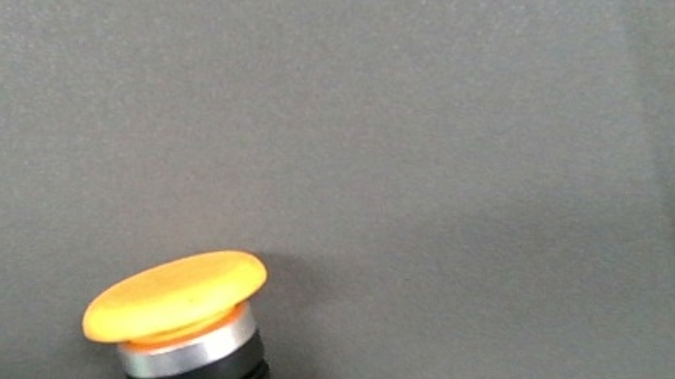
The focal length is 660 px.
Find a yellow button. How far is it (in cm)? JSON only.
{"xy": [184, 296], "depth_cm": 13.2}
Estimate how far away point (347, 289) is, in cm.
15.9
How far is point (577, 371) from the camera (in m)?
0.158
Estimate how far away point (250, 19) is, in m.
0.153
